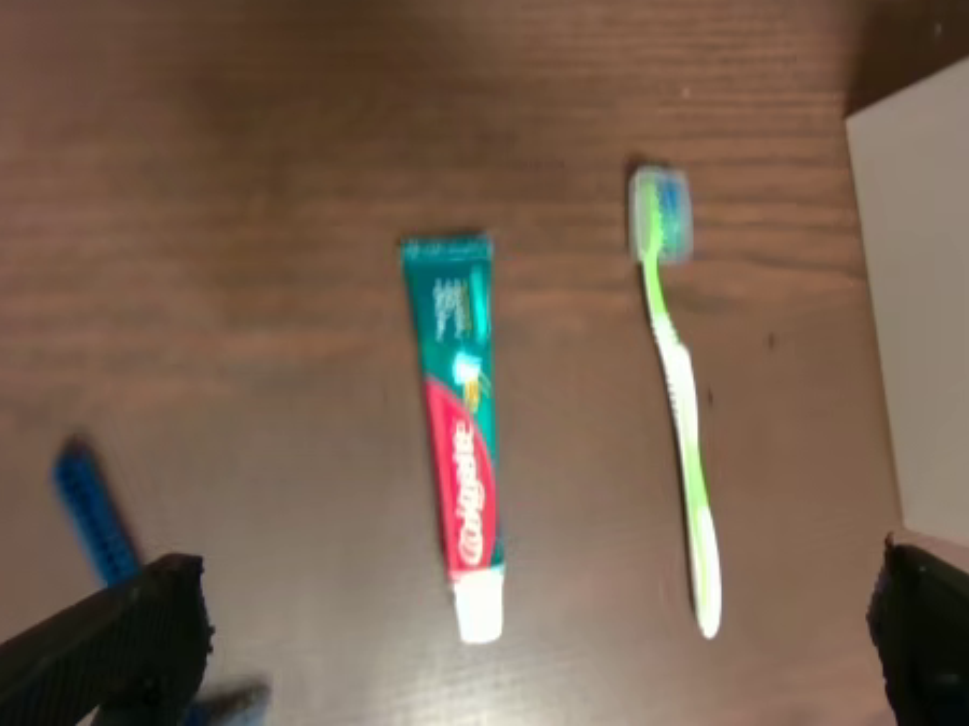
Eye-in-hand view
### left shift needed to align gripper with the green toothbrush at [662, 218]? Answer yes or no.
No

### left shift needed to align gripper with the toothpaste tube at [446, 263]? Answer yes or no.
Yes

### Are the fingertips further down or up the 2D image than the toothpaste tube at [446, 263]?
Down

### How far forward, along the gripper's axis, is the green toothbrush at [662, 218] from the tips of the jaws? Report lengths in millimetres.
201 mm

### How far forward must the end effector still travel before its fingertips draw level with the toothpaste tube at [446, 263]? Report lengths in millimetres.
178 mm

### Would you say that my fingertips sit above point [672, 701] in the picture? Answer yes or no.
Yes

